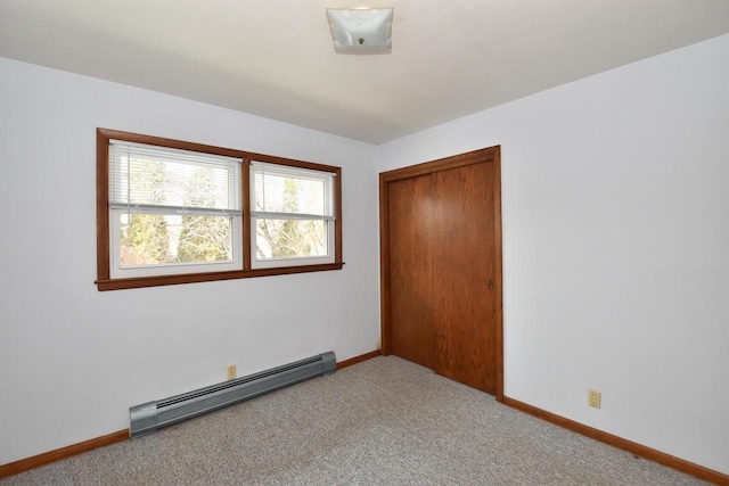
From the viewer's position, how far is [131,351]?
7.48 feet

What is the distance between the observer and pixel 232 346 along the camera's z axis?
274 centimetres

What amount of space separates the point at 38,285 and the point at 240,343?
136cm

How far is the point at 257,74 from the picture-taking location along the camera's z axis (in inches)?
84.4

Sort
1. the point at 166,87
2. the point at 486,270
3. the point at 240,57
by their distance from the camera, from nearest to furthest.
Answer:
the point at 240,57
the point at 166,87
the point at 486,270

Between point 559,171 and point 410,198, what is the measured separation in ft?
4.89

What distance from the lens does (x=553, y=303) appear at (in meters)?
2.42

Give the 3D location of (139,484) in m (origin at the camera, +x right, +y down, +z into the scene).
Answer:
(-1.25, 1.34, 1.83)

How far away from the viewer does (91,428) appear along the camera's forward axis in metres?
2.14

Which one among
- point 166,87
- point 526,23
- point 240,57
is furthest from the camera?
point 166,87

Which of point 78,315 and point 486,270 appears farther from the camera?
point 486,270

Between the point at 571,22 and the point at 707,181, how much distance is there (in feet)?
3.81

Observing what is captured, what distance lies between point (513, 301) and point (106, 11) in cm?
307

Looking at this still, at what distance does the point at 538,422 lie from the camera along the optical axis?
2.40m

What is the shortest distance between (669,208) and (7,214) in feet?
12.7

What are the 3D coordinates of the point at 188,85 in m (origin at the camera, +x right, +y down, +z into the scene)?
(-1.23, -1.10, 2.30)

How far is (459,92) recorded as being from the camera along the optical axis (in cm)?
244

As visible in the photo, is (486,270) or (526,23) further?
(486,270)

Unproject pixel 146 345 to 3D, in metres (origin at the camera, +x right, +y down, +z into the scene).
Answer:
(-1.55, 0.73, 2.34)

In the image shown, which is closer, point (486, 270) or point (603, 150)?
point (603, 150)

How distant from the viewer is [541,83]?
7.61 feet

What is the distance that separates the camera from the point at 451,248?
3164mm

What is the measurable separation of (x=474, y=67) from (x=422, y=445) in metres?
2.45
